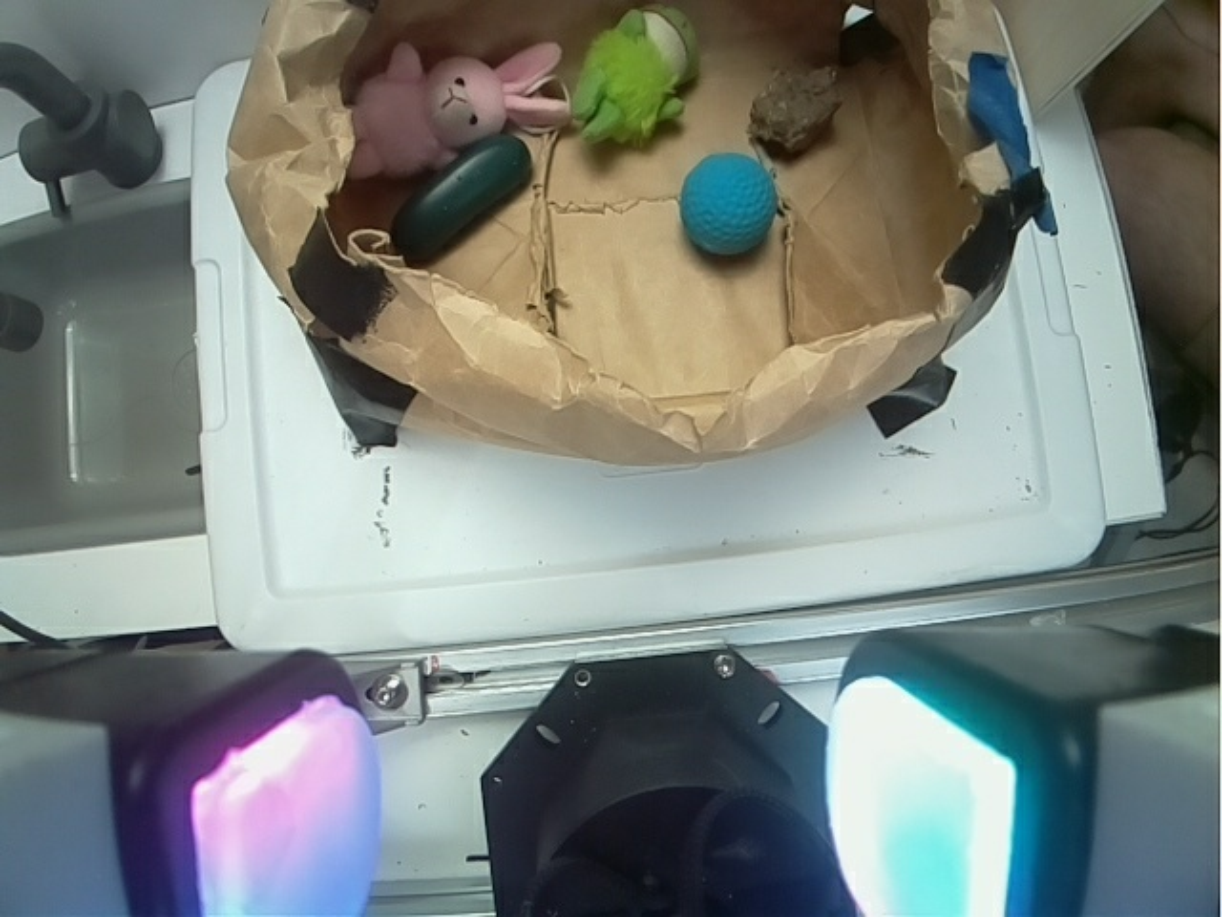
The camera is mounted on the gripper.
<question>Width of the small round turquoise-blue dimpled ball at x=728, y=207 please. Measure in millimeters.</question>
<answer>38 millimeters</answer>
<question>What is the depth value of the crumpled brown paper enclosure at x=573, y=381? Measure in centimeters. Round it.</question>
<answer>16 centimeters</answer>
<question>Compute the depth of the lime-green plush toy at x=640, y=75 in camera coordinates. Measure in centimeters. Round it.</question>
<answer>26 centimeters</answer>
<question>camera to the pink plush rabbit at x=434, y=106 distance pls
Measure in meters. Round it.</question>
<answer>0.25 meters</answer>
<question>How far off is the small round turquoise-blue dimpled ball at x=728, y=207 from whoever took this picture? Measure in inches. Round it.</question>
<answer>10 inches</answer>
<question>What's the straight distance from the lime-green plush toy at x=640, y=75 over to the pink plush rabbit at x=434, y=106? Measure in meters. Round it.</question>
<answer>0.09 meters</answer>
